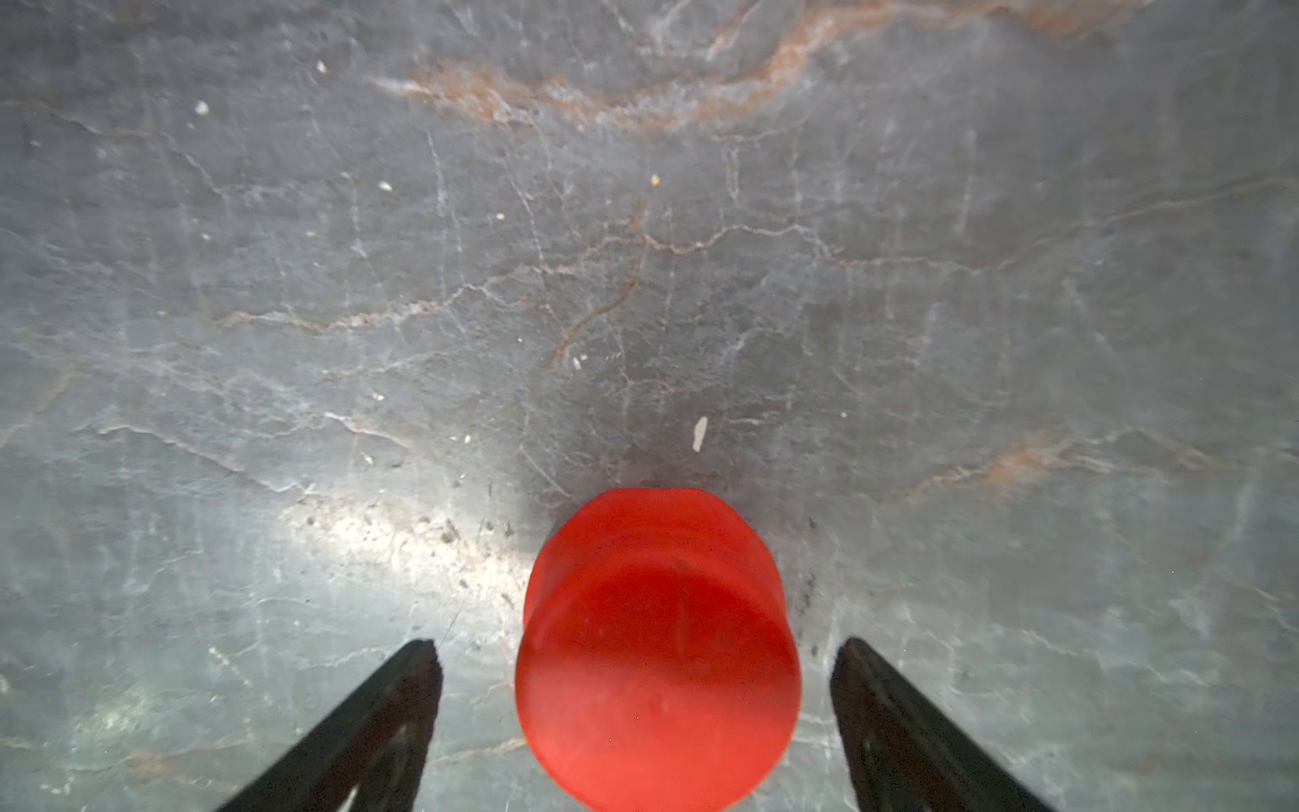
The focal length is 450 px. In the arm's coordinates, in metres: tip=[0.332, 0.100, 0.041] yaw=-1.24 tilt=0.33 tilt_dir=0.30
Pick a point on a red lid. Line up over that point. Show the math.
Red lid: pixel (656, 678)
Going straight down, the gripper lands at: (639, 650)
Offset right in the image ≈ 0.004 m
Offset up in the image ≈ -0.006 m
Image right, in the arm's axes = (cos(yaw), sin(yaw)) = (cos(-1.24), sin(-1.24)) = (0.325, -0.946)
Image up, in the arm's axes = (-sin(yaw), cos(yaw)) = (0.946, 0.325)
Move = offset right × image right + offset up × image up = 0.004 × (0.325, -0.946) + (-0.006) × (0.946, 0.325) = (-0.004, -0.006) m
Goal = tip + move = (0.332, 0.100) + (-0.004, -0.006) = (0.328, 0.094) m
Distance to move = √((-0.004)² + (-0.006)²) = 0.007 m
Lined up before moving (within 0.02 m)? 0.007 < 0.02, so yes
